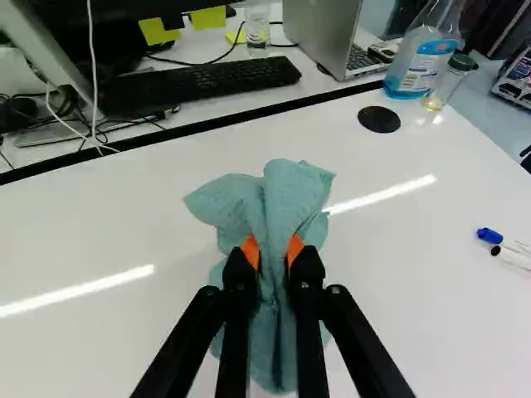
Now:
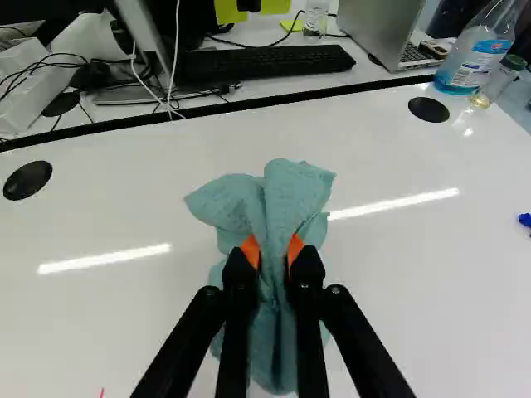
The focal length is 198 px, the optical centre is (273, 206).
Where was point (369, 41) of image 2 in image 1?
[315, 50]
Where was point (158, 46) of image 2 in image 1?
[74, 79]
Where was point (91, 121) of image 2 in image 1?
[12, 167]
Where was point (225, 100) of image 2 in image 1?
[161, 128]
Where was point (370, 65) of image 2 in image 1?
[318, 75]
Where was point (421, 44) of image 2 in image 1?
[370, 48]
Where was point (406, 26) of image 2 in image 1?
[348, 31]
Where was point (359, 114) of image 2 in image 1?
[308, 130]
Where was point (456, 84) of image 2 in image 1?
[406, 89]
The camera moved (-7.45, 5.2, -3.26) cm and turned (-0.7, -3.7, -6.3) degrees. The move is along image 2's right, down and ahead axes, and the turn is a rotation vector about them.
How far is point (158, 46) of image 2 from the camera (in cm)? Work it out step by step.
In image 1: (74, 79)
Lens distortion: too large to triangulate
Depth by eye ≈ 38.0 cm
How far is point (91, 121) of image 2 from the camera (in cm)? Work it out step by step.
In image 1: (12, 167)
Lens distortion: too large to triangulate
Depth by eye ≈ 41.4 cm
